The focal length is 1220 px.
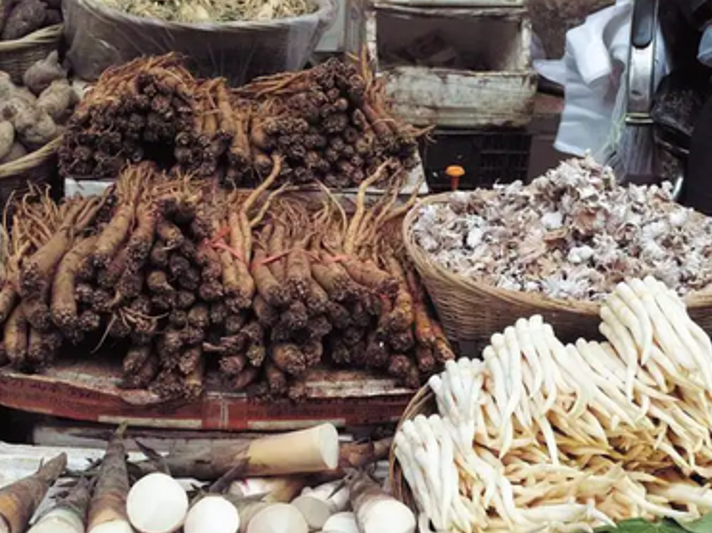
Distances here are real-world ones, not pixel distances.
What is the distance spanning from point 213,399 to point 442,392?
1.97ft

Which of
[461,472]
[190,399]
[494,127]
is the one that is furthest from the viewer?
[494,127]

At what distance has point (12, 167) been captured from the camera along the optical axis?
12.5 ft

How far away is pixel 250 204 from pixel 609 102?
6.30ft

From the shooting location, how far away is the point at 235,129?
12.0 ft

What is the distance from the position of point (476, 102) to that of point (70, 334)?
2.13 metres

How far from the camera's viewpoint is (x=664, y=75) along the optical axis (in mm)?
4403

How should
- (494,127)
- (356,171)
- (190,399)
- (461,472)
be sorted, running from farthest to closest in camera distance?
(494,127)
(356,171)
(190,399)
(461,472)

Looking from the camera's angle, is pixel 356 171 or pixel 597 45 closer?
pixel 356 171

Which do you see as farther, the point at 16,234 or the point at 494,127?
the point at 494,127

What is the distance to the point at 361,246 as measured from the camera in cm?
337

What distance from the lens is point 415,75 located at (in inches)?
180

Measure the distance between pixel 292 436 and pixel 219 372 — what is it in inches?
15.5

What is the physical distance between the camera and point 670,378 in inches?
104

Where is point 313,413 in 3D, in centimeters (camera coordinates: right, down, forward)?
(-11, 37, 307)

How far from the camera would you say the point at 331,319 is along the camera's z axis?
118 inches

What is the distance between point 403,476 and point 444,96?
7.22ft

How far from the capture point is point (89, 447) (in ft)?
10.2

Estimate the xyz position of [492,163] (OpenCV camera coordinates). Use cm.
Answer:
(53, -40, 475)

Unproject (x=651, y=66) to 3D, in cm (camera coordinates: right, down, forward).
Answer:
(103, -70, 422)

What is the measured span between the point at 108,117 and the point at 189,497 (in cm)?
135

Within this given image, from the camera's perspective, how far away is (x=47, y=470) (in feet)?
9.08
